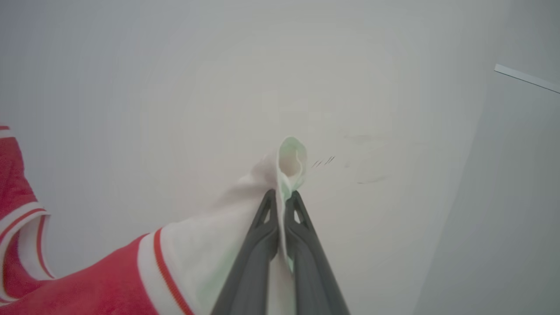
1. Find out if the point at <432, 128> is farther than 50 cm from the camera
no
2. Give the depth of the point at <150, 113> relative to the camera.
34.9 cm
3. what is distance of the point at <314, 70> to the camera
33.7 cm
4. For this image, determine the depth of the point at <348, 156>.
35.7 cm
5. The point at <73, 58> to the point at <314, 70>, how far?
39.9 cm
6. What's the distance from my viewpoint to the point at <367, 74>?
33.8 cm
